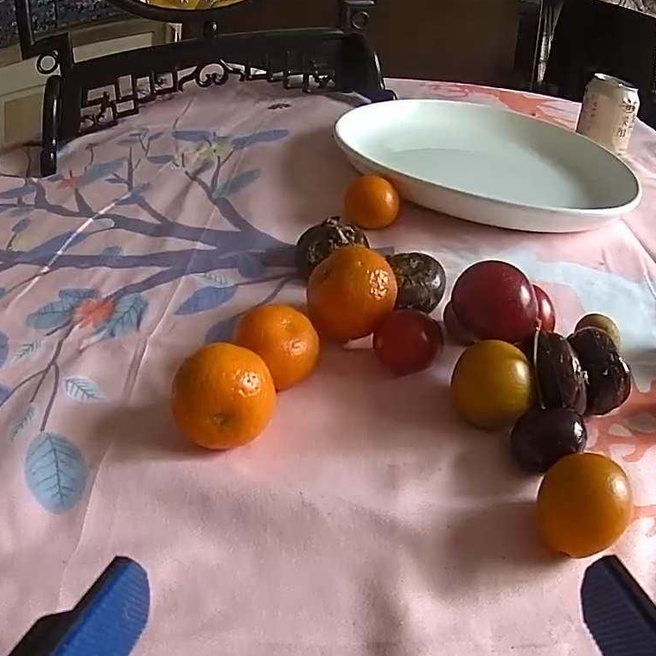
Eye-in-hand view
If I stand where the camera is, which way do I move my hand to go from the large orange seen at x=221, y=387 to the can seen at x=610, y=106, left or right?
right
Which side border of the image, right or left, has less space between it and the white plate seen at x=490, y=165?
right
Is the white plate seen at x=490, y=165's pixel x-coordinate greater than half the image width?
yes
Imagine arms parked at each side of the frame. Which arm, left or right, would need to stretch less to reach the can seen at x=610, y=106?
right
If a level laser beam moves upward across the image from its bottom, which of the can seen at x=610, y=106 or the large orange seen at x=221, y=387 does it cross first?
the large orange
